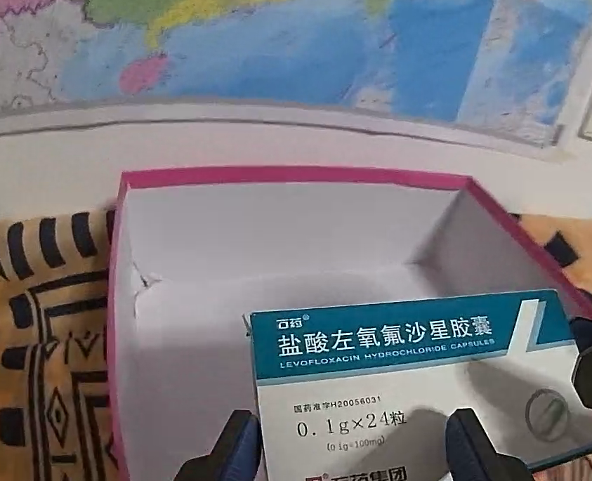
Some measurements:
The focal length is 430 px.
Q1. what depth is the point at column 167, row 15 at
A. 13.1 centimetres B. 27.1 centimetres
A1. B

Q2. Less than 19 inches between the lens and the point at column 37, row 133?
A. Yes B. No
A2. A

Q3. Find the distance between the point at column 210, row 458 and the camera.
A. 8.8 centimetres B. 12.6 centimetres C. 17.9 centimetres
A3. A

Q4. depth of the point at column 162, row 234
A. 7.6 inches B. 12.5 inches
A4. B

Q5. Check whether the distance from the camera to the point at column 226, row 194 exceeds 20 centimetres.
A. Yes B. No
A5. A

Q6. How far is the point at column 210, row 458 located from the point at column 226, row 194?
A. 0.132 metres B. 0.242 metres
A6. B

